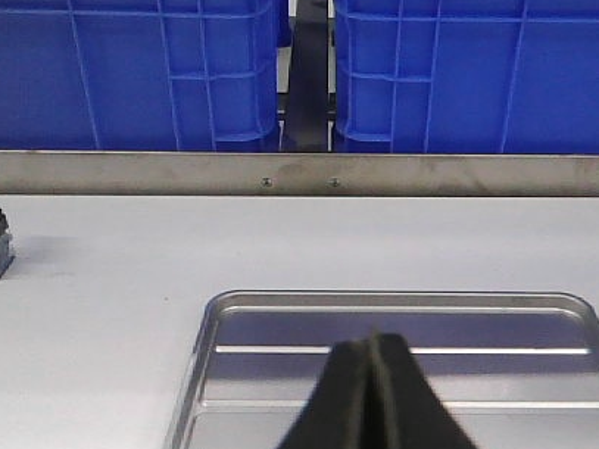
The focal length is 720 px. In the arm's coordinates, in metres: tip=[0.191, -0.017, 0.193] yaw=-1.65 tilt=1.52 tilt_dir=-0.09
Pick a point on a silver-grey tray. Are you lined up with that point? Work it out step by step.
Silver-grey tray: at (415, 320)
Going straight down, the gripper lands: below the image
Gap right in the image ≈ 0.037 m
Gap up in the image ≈ 0.285 m
Image right, in the arm's axes = (cos(yaw), sin(yaw)) = (cos(-1.65), sin(-1.65)) = (-0.079, -0.997)
Image up, in the arm's axes = (-sin(yaw), cos(yaw)) = (0.997, -0.079)
Move = gap right × image right + gap up × image up = 0.037 × (-0.079, -0.997) + 0.285 × (0.997, -0.079) = (0.281, -0.059) m
Target = tip + move = (0.191, -0.017) + (0.281, -0.059) = (0.472, -0.076) m
Length of the move = √(0.281² + (-0.059)²) = 0.287 m
Lined up (within 0.02 m)? 0.287 ≥ 0.02, so no
